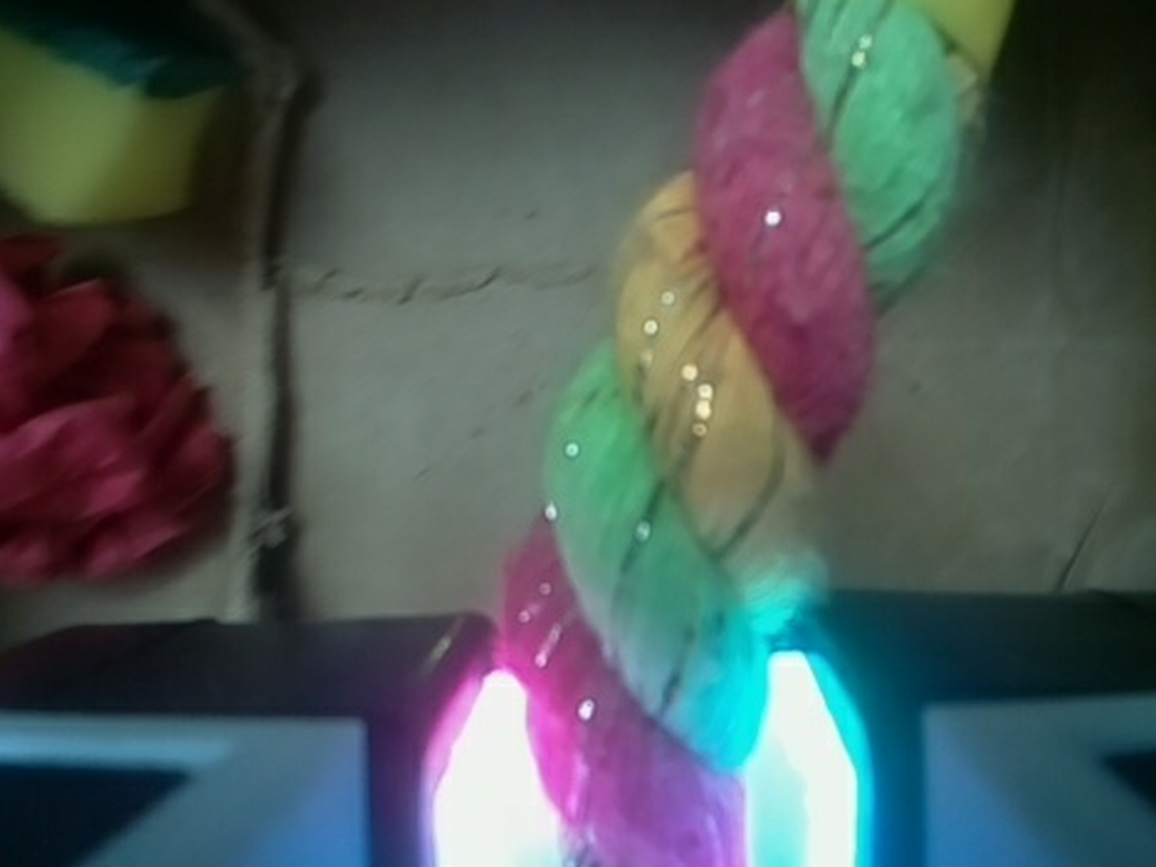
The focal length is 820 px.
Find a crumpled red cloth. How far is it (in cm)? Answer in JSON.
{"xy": [45, 411], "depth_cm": 12.9}
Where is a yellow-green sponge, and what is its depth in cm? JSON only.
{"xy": [45, 112], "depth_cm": 11.5}
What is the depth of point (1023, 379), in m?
0.17
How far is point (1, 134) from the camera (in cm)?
11.8
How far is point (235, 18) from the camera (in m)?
0.15
